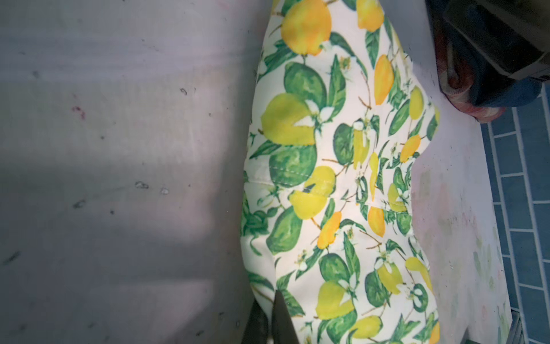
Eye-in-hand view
The lateral shift required before the jaws line up with the lemon skirt near (344, 122) is 0.042m right.
Pointing the TCP at the lemon skirt near (344, 122) means moving it in the image up.
Moving straight along its axis, the tool tip reaches the level of the lemon skirt near (344, 122) after 0.044m.
